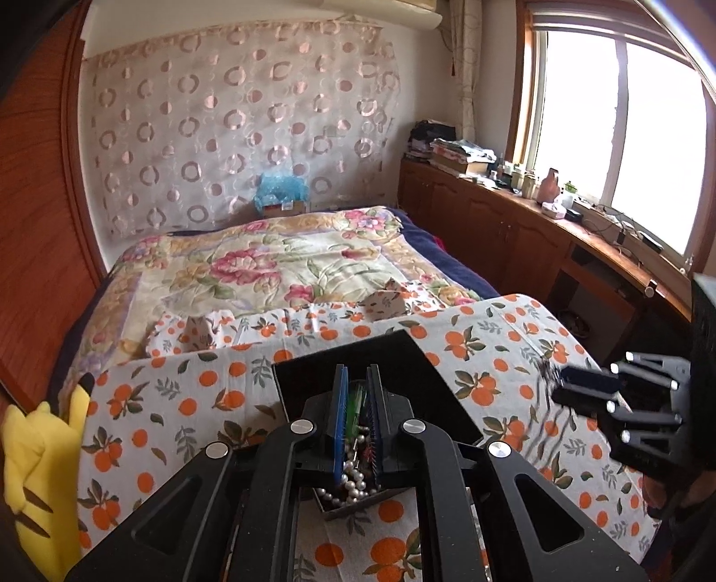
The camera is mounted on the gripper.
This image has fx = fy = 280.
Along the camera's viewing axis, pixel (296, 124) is 158.1 centimetres out.
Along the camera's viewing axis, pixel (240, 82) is 122.7 centimetres out.
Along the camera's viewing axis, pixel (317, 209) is 200.2 centimetres out.
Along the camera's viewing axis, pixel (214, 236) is 114.0 centimetres out.
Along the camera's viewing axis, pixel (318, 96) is 149.1 centimetres out.
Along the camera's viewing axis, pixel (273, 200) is 174.1 centimetres out.
